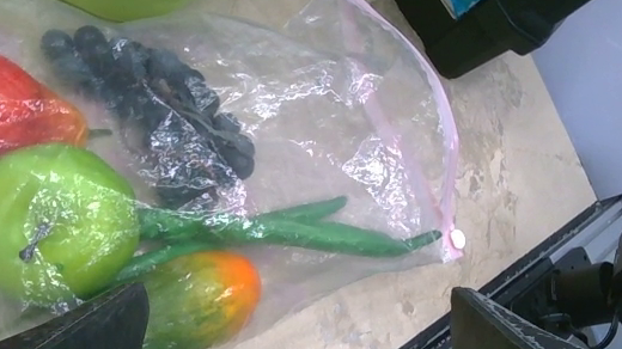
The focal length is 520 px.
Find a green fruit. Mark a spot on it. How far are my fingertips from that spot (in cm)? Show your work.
Where the fingertips would meet: pixel (296, 294), depth ≈ 14.8 cm
Green fruit: pixel (46, 233), depth ≈ 22.3 cm
Ahead = object depth − fingertip depth = 22.3 − 14.8 = 7.5 cm
Right of the fingertips ≈ -11.3 cm
Down from the fingertips ≈ -1.4 cm
Straight-line distance = √(ahead² + right² + down²) = √(7.5² + (-11.3)² + (-1.4)²) = 13.6 cm
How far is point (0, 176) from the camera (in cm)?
22.1
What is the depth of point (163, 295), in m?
0.255
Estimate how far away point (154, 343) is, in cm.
25.2
